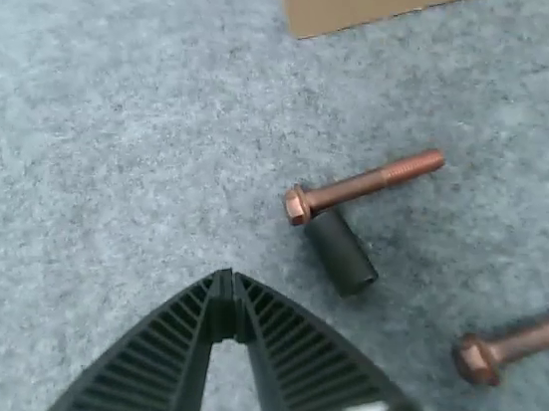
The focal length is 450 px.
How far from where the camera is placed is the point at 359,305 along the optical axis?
7.72 inches

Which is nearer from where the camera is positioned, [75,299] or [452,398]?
[452,398]

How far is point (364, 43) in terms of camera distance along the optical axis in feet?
0.784

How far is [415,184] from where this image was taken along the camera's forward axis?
8.25 inches

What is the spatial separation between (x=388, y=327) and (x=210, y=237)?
90mm

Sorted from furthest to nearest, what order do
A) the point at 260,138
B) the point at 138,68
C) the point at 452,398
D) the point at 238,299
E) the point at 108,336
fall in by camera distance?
1. the point at 138,68
2. the point at 260,138
3. the point at 108,336
4. the point at 452,398
5. the point at 238,299

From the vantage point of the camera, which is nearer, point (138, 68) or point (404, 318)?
point (404, 318)

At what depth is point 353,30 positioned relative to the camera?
0.243 metres

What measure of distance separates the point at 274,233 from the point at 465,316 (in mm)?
89

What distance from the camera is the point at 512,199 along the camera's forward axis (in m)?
0.201

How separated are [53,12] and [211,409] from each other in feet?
0.835

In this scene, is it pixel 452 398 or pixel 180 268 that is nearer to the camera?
pixel 452 398

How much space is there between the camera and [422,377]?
0.184 m

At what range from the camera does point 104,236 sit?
224mm

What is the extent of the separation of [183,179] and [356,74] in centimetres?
10.4

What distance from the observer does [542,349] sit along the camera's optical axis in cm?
18.1

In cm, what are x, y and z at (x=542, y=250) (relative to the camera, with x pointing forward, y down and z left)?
(19.3, 1.9, -11.2)

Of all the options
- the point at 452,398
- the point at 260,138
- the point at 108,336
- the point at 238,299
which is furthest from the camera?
the point at 260,138

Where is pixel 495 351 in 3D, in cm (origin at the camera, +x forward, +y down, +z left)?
(17.2, 5.5, -8.3)

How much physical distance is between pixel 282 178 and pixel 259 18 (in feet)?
0.329

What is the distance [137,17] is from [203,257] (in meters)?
0.157

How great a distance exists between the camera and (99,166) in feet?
0.780

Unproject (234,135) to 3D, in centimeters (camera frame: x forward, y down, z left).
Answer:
(23.2, -3.6, 2.1)
